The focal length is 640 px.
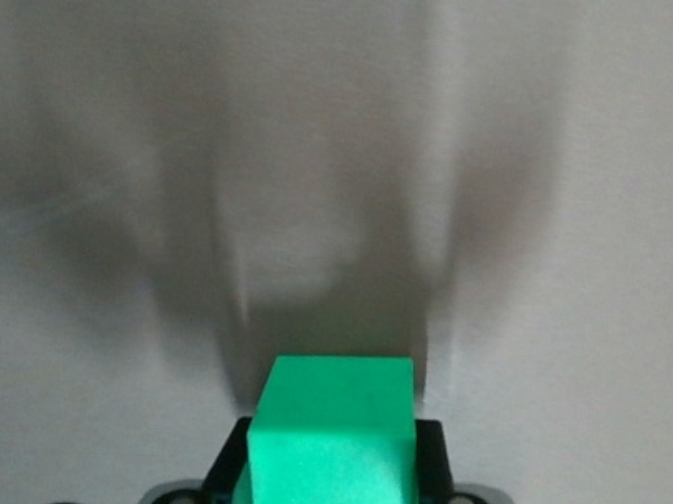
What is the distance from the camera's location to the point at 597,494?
7.36 inches

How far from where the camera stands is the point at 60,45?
14.5 cm

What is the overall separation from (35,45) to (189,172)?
43 mm

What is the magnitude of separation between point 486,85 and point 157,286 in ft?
0.312

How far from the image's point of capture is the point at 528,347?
0.170m

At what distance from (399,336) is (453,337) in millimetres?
15

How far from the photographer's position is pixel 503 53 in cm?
14.3

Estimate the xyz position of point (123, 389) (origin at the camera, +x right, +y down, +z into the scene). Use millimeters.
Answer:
(-57, 37, 177)

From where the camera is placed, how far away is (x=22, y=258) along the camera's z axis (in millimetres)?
164

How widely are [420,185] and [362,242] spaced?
2.0 centimetres

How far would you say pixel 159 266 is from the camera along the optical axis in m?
0.164

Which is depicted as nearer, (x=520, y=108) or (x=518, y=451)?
(x=520, y=108)

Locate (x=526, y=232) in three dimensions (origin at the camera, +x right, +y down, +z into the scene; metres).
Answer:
(0.048, -0.005, 0.159)

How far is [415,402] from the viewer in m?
0.177

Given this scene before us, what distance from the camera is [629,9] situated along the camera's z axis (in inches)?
5.48

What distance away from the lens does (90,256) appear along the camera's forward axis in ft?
0.536

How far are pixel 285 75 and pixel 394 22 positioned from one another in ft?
0.090

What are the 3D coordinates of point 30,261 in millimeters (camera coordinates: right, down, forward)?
(-76, 2, 164)

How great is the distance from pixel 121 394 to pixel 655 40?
0.161 metres
